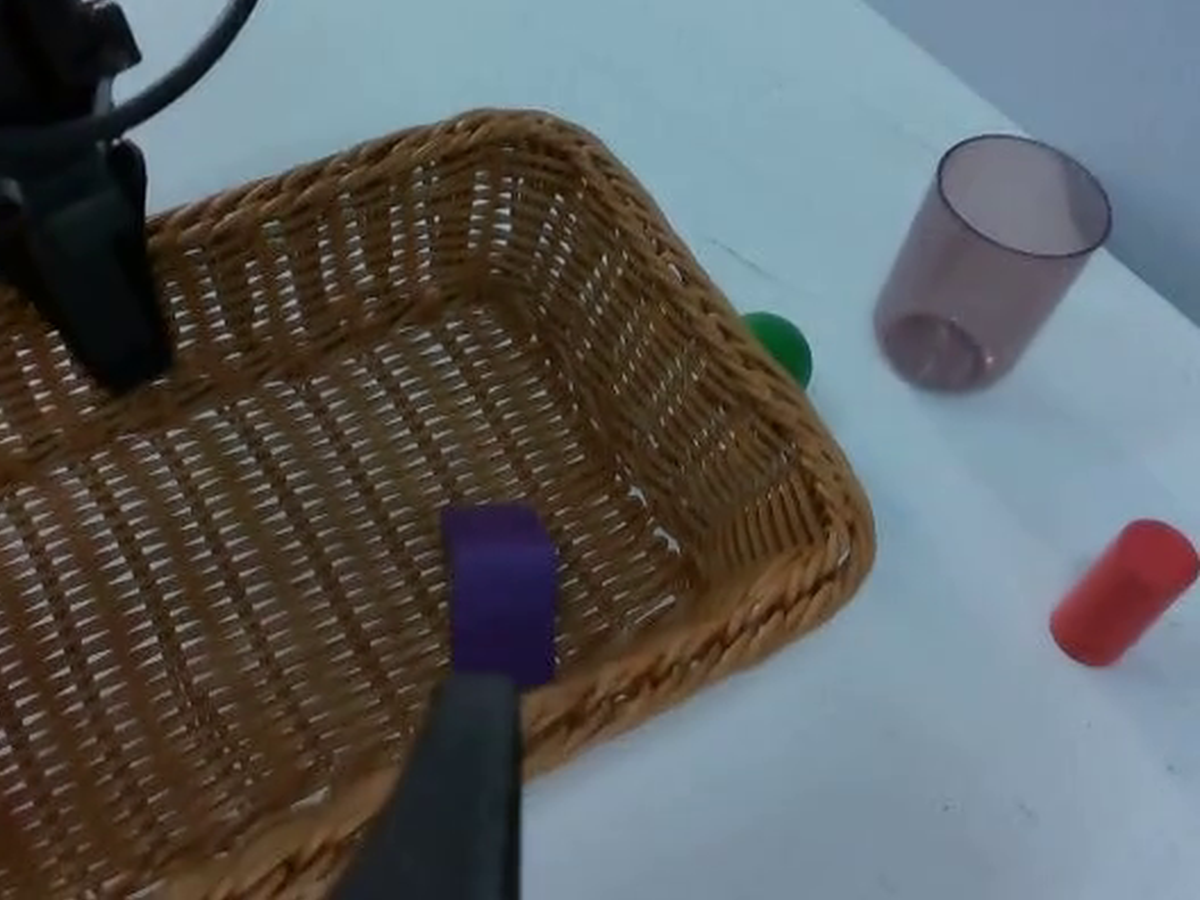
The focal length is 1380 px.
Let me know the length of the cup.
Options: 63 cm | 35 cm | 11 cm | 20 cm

11 cm

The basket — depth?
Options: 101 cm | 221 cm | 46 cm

46 cm

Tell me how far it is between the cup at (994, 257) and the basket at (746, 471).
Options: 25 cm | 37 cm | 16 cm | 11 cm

16 cm

